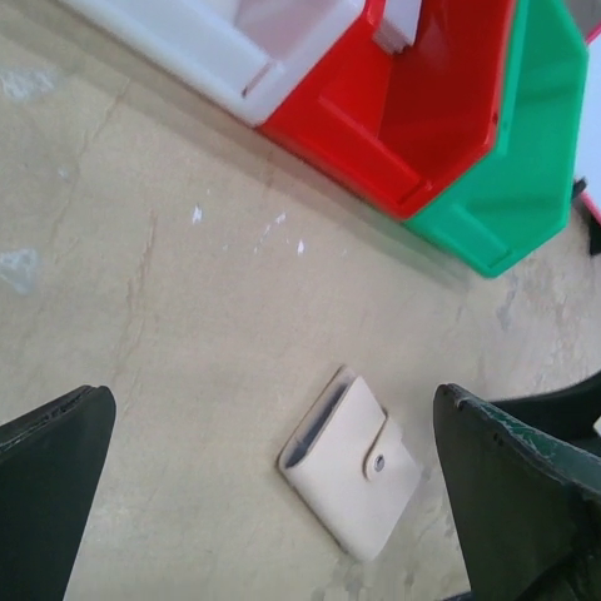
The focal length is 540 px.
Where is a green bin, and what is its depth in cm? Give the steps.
Pixel: (498, 213)
Endpoints: (465, 261), (582, 37)
Span in pixels = √((582 - 465)² + (261 - 37)²) = 253 px
Actual span ≈ 18.3 cm
Distance from the camera = focal length · actual span / span in pixels = 540 · 18.3 / 253 = 39.1 cm
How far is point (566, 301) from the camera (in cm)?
60.6
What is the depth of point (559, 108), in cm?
40.1
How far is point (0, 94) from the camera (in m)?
0.195
